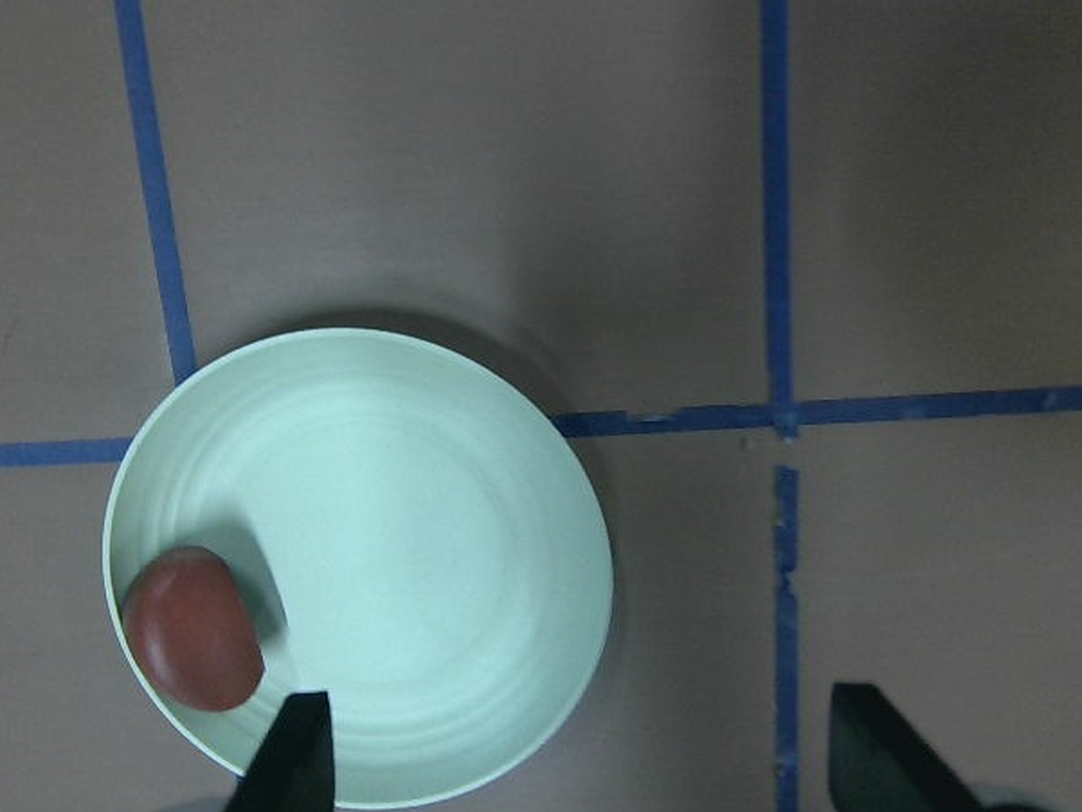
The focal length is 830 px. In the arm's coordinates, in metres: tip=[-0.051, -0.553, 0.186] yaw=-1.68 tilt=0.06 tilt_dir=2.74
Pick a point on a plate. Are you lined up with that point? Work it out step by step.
Plate: at (400, 514)
Spot straight below the gripper: (552, 485)
Error right in the image ~ -0.063 m
Error up in the image ~ -0.015 m
Image right, in the arm's axes = (cos(yaw), sin(yaw)) = (cos(-1.68), sin(-1.68)) = (-0.109, -0.994)
Image up, in the arm's axes = (-sin(yaw), cos(yaw)) = (0.994, -0.109)
Move = error right * image right + error up * image up = -0.063 * (-0.109, -0.994) + (-0.015) * (0.994, -0.109) = (-0.008, 0.064) m
Goal = tip + move = (-0.051, -0.553) + (-0.008, 0.064) = (-0.059, -0.489) m
Distance to move = sqrt((-0.008)**2 + 0.064**2) = 0.064 m
Lined up (within 0.02 m)? 0.064 >= 0.02, so no
